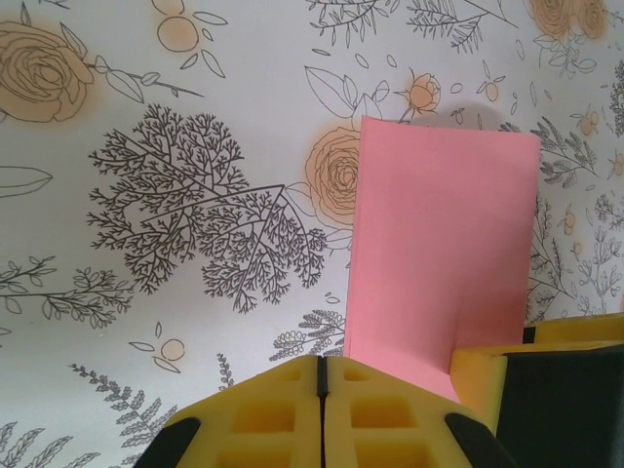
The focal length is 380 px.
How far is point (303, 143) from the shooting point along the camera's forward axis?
14.4 centimetres

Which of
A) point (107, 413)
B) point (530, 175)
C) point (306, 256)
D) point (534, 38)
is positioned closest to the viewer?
point (107, 413)

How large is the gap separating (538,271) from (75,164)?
0.230 metres

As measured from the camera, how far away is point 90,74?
0.110 metres

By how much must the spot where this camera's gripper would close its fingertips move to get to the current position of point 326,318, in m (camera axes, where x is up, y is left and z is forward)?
(0.001, -0.002, 0.058)

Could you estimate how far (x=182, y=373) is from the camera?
0.126 metres

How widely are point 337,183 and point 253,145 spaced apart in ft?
0.122

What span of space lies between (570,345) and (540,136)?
0.432ft

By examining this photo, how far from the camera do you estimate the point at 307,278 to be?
0.483 feet

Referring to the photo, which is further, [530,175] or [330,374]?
[530,175]

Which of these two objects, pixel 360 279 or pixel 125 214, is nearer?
pixel 125 214

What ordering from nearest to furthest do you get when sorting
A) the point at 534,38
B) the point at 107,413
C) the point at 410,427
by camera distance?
the point at 410,427, the point at 107,413, the point at 534,38

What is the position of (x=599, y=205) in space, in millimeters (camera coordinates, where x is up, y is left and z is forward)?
(19, -186, 246)

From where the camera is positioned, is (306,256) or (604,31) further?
(604,31)

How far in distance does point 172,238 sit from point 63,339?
0.138 feet

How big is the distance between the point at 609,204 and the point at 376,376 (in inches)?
10.22

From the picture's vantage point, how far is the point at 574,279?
0.236 meters

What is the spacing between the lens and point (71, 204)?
0.110 meters

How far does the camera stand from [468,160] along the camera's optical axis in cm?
17.1

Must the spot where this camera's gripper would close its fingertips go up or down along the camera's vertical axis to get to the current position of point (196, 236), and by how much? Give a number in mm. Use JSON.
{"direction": "up", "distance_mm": 34}

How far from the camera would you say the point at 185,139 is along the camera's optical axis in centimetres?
12.4

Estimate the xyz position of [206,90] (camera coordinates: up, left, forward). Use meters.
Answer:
(0.048, 0.036, 0.126)

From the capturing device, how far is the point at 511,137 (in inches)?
6.92

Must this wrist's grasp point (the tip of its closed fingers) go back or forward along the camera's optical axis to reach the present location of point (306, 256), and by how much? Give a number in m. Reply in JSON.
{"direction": "forward", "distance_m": 0.053}

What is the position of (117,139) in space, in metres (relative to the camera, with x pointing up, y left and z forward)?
(0.029, 0.060, 0.114)

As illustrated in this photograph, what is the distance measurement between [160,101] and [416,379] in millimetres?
150

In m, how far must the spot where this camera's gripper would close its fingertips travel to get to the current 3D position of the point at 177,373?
0.059
